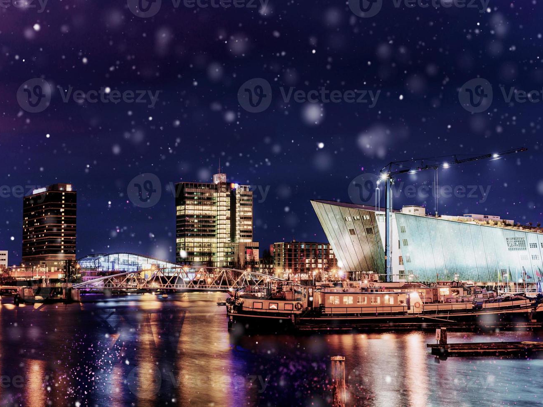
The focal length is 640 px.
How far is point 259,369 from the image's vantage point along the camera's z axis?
43.8 m

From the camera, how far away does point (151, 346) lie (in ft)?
192

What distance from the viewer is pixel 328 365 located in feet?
146

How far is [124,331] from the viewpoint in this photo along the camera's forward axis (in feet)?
244

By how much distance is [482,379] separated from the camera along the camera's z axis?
1490 inches

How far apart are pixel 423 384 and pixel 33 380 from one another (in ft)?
80.0

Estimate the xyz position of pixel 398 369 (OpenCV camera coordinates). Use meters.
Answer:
(8.47, 11.13, 42.44)

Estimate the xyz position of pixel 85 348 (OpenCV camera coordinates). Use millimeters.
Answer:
(-16779, 13131, 57909)

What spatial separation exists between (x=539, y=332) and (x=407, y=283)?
17097 millimetres

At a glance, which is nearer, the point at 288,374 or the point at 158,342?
the point at 288,374

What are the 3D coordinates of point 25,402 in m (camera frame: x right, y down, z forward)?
(-13.10, 10.58, 34.15)

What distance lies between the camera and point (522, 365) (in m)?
42.4

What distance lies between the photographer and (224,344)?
5862cm

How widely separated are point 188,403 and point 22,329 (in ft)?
170

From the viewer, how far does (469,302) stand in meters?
66.9

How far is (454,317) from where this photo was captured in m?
65.7

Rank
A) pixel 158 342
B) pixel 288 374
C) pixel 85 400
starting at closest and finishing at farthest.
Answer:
pixel 85 400 → pixel 288 374 → pixel 158 342

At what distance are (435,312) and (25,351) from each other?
39.9 m

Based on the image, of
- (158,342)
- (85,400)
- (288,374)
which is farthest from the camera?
(158,342)

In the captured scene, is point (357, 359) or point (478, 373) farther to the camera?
point (357, 359)

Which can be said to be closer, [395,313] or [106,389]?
[106,389]

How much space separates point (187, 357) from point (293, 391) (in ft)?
54.9

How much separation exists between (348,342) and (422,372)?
50.8 feet
